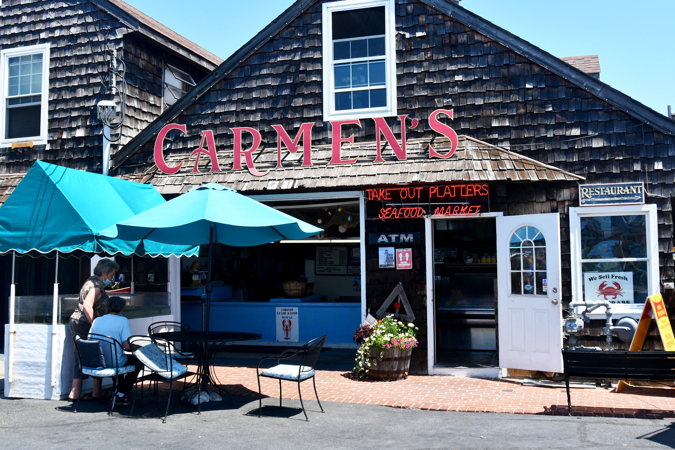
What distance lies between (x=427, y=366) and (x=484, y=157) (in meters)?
2.99

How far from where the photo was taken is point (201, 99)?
9.89 m

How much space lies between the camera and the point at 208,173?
30.5 ft

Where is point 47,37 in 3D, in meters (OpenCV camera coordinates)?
(-5.42, -3.50, 10.99)

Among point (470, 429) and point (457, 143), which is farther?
point (457, 143)

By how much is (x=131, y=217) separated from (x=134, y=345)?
158 cm

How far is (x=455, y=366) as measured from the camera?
8444 millimetres

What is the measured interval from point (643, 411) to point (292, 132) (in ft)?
20.0

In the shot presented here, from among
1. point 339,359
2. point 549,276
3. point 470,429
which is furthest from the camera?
point 339,359

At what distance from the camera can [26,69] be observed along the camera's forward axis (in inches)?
438

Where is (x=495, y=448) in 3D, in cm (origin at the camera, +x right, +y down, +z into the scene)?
(135, 191, 508)

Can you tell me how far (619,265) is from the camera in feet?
26.1

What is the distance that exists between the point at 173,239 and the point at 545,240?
188 inches

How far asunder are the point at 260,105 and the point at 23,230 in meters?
4.16

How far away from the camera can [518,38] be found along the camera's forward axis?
27.5 ft

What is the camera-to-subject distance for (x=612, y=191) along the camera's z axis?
787cm

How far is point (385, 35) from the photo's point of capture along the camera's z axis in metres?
9.18

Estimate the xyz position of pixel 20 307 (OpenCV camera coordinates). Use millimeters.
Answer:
(-3852, 1006, 7151)

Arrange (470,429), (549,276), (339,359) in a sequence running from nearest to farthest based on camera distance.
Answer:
(470,429)
(549,276)
(339,359)

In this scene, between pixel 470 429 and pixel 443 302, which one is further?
pixel 443 302

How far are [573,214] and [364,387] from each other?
11.8 feet

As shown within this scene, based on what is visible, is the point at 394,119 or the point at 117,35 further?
the point at 117,35

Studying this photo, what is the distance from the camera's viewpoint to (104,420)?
5907 millimetres
